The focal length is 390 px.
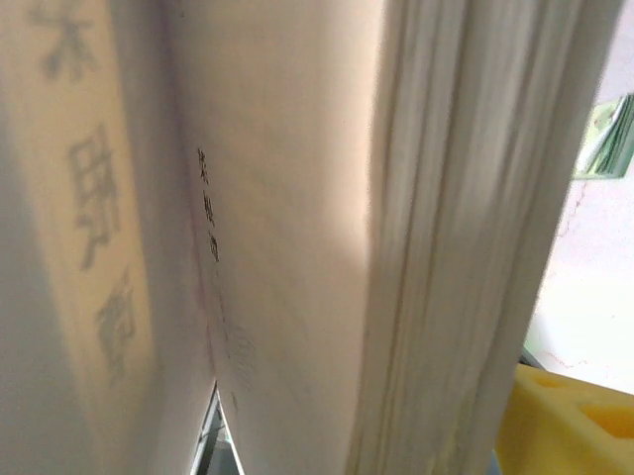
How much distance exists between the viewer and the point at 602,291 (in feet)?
1.349

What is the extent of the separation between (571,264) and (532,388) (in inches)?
18.75

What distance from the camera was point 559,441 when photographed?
0.064m

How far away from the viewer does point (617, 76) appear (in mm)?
483

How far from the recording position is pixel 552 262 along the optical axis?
19.68 inches

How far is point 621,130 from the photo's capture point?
43.5 centimetres

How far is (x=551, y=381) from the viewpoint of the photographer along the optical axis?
0.079 metres

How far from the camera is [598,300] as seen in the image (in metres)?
0.414

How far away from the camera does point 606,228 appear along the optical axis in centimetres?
43.0

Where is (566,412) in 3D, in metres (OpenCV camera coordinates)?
(0.043, 0.030, 0.067)

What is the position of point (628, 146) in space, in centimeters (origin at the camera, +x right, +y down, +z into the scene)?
(34.8, -10.1, 42.8)

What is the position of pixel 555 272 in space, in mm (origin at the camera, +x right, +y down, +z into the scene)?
(305, 45, 491)

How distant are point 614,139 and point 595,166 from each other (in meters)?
0.034

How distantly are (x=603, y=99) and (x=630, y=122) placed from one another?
8.1cm

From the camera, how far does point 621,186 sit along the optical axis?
0.427 meters

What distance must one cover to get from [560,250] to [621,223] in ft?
0.285
